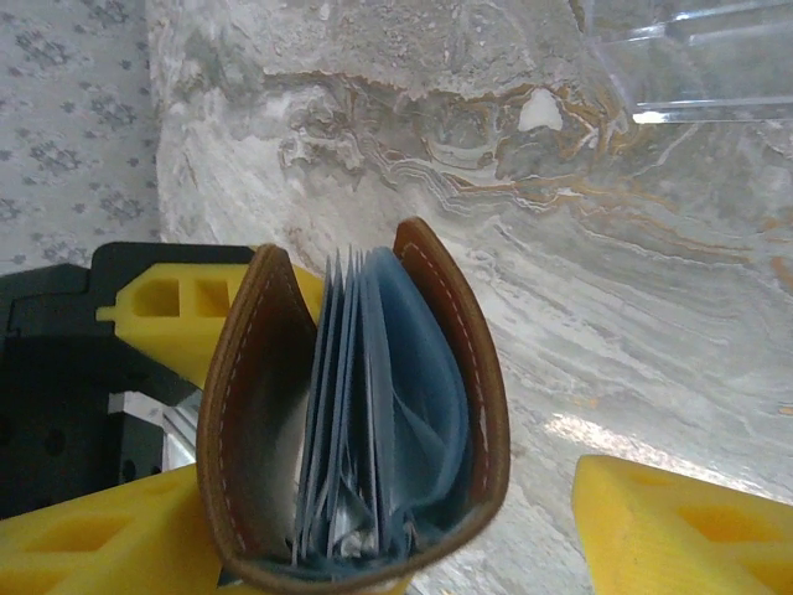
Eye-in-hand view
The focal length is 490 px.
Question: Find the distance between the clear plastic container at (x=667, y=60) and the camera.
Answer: 17.0 centimetres

